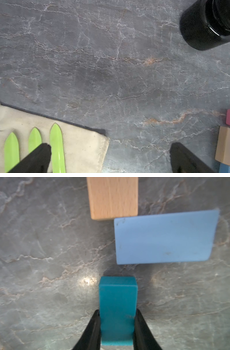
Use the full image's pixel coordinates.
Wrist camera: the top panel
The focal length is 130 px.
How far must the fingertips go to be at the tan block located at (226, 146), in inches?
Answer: 10.0 in.
